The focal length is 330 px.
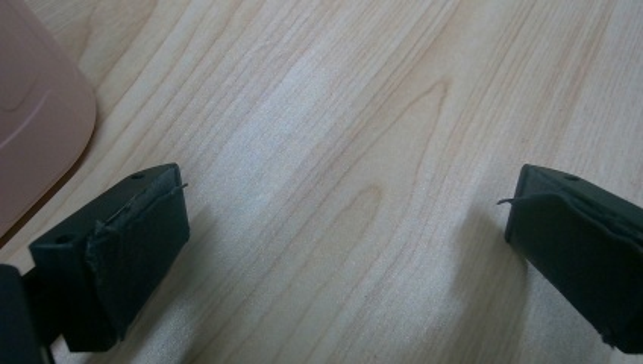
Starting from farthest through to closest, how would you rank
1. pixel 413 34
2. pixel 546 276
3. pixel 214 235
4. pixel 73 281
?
pixel 413 34 → pixel 214 235 → pixel 546 276 → pixel 73 281

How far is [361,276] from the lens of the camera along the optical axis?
0.092m

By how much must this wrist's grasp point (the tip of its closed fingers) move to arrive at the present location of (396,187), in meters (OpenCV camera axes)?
(0.013, 0.000, -0.009)

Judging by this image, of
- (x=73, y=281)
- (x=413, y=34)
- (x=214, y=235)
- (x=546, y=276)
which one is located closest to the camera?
(x=73, y=281)

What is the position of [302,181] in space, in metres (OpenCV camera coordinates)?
(-0.006, 0.000, 0.103)

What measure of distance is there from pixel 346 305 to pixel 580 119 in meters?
0.102

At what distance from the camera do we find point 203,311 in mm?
88

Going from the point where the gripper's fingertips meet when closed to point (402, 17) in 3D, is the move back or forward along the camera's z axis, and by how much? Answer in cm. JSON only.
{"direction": "forward", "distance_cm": 1.9}

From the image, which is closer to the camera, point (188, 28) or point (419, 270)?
point (419, 270)

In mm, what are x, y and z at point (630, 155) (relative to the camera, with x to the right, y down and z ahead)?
(101, -9, 107)

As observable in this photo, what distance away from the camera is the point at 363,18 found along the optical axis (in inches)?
5.12

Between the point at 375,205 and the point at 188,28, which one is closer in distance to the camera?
the point at 375,205

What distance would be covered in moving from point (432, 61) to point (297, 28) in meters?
0.053

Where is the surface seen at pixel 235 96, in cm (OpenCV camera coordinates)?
(-3.0, -3.0, 11.5)

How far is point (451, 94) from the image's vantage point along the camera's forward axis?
0.116 meters

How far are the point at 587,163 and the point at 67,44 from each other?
7.48 inches

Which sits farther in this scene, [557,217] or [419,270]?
[419,270]

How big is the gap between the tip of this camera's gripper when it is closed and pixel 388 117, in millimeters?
27

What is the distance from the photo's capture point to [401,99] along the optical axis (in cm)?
11.5

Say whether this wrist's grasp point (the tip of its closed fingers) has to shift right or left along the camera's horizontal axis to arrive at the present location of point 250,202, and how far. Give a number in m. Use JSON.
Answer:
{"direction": "left", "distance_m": 0.031}

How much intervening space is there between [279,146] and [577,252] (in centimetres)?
8.2

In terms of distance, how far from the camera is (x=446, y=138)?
10.9cm

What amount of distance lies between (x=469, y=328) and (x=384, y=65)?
0.090 metres

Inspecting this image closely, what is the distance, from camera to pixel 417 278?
92mm

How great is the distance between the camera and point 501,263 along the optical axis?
0.094m

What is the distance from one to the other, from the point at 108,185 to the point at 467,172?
0.371 feet

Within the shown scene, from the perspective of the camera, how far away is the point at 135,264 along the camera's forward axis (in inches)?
2.55
